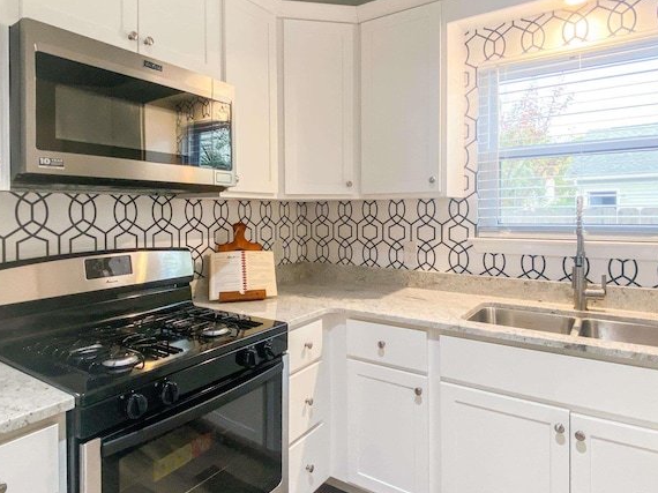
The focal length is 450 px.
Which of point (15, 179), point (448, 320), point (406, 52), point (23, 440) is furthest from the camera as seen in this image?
point (406, 52)

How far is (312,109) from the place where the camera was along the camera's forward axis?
7.33 feet

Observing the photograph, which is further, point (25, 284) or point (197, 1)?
point (197, 1)

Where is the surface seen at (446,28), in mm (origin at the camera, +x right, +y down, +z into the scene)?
(521, -971, 2021)

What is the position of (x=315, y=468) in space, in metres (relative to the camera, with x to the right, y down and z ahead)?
(-0.06, 0.96, 1.92)

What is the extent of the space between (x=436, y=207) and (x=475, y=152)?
0.33 meters

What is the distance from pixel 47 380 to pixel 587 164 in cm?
216

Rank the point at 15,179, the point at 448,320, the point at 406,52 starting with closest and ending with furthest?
the point at 15,179, the point at 448,320, the point at 406,52

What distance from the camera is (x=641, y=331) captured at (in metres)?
1.75

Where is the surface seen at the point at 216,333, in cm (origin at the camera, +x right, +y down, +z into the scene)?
(-38, 29, 148)

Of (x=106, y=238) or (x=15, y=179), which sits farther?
(x=106, y=238)

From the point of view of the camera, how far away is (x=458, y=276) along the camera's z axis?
228cm

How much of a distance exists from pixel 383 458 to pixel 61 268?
1.46m

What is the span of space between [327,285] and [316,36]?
1.30 metres

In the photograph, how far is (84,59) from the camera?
1.27 meters

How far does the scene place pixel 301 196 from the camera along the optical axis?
2.24 m

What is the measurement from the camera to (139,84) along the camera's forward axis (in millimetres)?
1418

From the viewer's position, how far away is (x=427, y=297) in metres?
2.18

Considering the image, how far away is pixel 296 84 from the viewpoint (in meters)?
2.19

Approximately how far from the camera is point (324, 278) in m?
2.73

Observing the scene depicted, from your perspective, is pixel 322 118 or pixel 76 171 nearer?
pixel 76 171

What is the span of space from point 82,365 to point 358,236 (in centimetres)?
172

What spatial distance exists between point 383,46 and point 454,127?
0.52 meters
